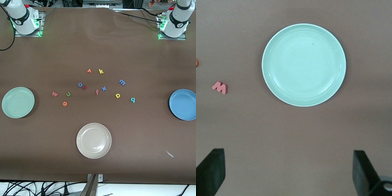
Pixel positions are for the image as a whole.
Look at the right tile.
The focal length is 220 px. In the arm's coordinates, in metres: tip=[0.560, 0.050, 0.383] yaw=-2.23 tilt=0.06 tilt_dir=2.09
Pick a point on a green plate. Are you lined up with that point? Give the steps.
Green plate: at (304, 65)
Where the gripper would land: (302, 73)
Gap right in the image ≈ 0.004 m
Gap up in the image ≈ 0.021 m
Image right, in the arm's axes = (cos(yaw), sin(yaw)) = (cos(-2.23), sin(-2.23)) = (-0.612, -0.790)
Image up, in the arm's axes = (-sin(yaw), cos(yaw)) = (0.790, -0.612)
Move = gap right × image right + gap up × image up = 0.004 × (-0.612, -0.790) + 0.021 × (0.790, -0.612) = (0.014, -0.016) m
New position = tip + move = (0.560, 0.050) + (0.014, -0.016) = (0.574, 0.034) m
Distance to move = √(0.014² + (-0.016)²) = 0.021 m
Lined up (within 0.02 m)? 0.021 ≥ 0.02, so no
